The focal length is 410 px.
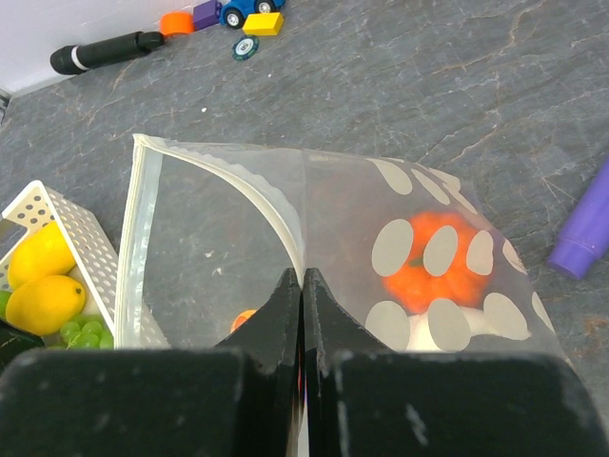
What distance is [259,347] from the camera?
0.079 m

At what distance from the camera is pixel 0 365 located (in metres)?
0.371

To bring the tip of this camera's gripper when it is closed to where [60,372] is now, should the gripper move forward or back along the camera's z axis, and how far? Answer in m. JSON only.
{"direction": "back", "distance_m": 0.116}

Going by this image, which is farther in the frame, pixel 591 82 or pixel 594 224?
pixel 591 82

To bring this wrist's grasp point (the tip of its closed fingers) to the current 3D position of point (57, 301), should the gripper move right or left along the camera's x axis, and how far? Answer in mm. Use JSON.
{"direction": "left", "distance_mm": 275}

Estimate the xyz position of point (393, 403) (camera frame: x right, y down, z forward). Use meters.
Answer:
(0.007, 0.013, 0.032)

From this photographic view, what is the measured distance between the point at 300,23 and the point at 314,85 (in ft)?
0.349

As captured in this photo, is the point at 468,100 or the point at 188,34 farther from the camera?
the point at 188,34

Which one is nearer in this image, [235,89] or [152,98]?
[235,89]

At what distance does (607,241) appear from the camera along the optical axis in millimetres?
284

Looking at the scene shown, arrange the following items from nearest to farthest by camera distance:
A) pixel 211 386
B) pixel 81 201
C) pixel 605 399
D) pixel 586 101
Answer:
pixel 211 386 < pixel 605 399 < pixel 586 101 < pixel 81 201

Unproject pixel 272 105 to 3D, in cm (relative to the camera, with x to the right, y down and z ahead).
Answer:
(-3.8, -14.6, 48.7)

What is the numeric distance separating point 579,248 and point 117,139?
1.862 ft

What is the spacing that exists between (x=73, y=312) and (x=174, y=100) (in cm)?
30.1

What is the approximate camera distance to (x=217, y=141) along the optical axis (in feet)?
1.649

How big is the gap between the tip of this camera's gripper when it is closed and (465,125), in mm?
298

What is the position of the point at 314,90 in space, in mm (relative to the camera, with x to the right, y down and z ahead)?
(12, -157, 469)

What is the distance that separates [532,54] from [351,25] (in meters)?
0.203

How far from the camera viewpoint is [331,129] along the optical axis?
17.33 inches

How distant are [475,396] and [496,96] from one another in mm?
406

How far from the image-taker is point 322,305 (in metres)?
0.105

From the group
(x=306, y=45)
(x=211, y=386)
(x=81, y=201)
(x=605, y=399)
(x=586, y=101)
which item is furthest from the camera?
(x=81, y=201)

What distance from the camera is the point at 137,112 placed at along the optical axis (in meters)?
0.590

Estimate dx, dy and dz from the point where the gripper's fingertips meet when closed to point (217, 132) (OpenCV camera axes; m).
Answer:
(-0.107, -0.135, 0.359)

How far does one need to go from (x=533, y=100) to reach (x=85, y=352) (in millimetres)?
415

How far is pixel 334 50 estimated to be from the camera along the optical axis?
479mm

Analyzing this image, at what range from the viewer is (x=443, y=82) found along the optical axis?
0.405m
